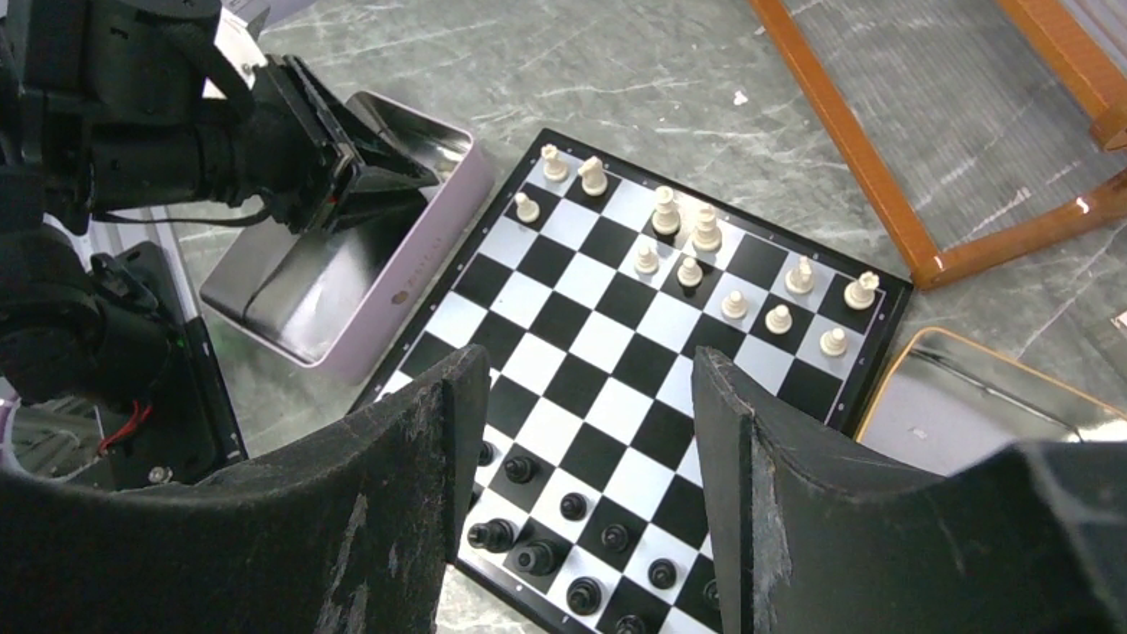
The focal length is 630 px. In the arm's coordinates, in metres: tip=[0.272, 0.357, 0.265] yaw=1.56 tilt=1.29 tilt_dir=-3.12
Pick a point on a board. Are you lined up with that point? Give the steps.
Board: at (591, 327)
Going straight down, the gripper lands at: (649, 482)
Gap right in the image ≈ -0.036 m
Gap up in the image ≈ 0.096 m
Image right, in the arm's axes = (cos(yaw), sin(yaw)) = (cos(1.56), sin(1.56)) = (0.011, 1.000)
Image up, in the arm's axes = (-sin(yaw), cos(yaw)) = (-1.000, 0.011)
Move = gap right × image right + gap up × image up = -0.036 × (0.011, 1.000) + 0.096 × (-1.000, 0.011) = (-0.096, -0.035) m
Goal = tip + move = (0.272, 0.357) + (-0.096, -0.035) = (0.176, 0.322) m
Length of the move = √((-0.096)² + (-0.035)²) = 0.102 m
Lined up (within 0.02 m)? 0.102 ≥ 0.02, so no
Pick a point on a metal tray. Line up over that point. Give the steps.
Metal tray: at (960, 402)
Going straight down, the gripper lands at: (649, 482)
Gap right in the image ≈ 0.187 m
Gap up in the image ≈ 0.045 m
Image right, in the arm's axes = (cos(yaw), sin(yaw)) = (cos(1.56), sin(1.56)) = (0.011, 1.000)
Image up, in the arm's axes = (-sin(yaw), cos(yaw)) = (-1.000, 0.011)
Move = gap right × image right + gap up × image up = 0.187 × (0.011, 1.000) + 0.045 × (-1.000, 0.011) = (-0.043, 0.187) m
Goal = tip + move = (0.272, 0.357) + (-0.043, 0.187) = (0.229, 0.544) m
Length of the move = √((-0.043)² + 0.187²) = 0.192 m
Lined up already (within 0.02 m)? 0.192 ≥ 0.02, so no
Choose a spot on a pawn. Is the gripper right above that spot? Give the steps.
Pawn: at (528, 208)
Going straight down, the gripper lands at: (649, 482)
Gap right in the image ≈ -0.081 m
Gap up in the image ≈ 0.182 m
Image right, in the arm's axes = (cos(yaw), sin(yaw)) = (cos(1.56), sin(1.56)) = (0.011, 1.000)
Image up, in the arm's axes = (-sin(yaw), cos(yaw)) = (-1.000, 0.011)
Move = gap right × image right + gap up × image up = -0.081 × (0.011, 1.000) + 0.182 × (-1.000, 0.011) = (-0.183, -0.079) m
Goal = tip + move = (0.272, 0.357) + (-0.183, -0.079) = (0.089, 0.278) m
Length of the move = √((-0.183)² + (-0.079)²) = 0.199 m
Lined up (within 0.02 m)? 0.199 ≥ 0.02, so no
